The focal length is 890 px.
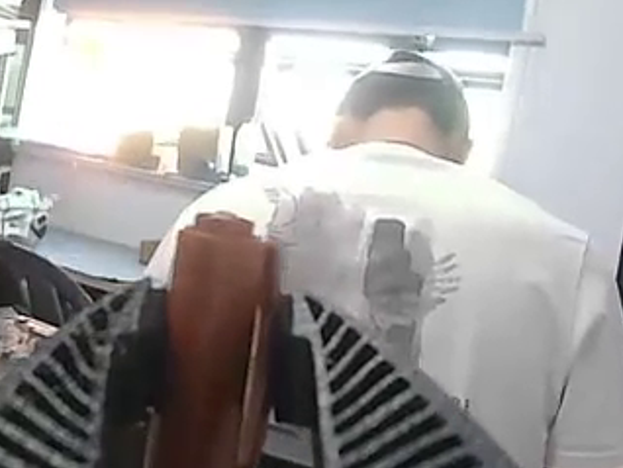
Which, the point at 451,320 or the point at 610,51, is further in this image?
the point at 610,51

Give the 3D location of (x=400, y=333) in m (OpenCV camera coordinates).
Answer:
(0.081, 0.091, 0.821)

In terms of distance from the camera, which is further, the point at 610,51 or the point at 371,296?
the point at 610,51

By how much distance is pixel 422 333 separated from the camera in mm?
821

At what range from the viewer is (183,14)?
260.3cm

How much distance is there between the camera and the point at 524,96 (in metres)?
2.08

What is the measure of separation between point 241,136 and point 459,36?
68.2 cm

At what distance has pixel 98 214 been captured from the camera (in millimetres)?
2717

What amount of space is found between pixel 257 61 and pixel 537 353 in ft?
5.88

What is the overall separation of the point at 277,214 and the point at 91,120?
80.89 inches

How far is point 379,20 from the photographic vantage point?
2.29m

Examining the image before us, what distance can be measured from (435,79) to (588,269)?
271 millimetres

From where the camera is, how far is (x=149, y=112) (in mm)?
2671

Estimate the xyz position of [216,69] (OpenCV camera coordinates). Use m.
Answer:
(-0.277, -0.480, 2.562)

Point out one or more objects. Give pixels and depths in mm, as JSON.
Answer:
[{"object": "marker", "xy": [208, 392], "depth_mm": 133}]

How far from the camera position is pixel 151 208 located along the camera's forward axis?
2.62 meters

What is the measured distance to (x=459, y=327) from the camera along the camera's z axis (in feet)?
2.69
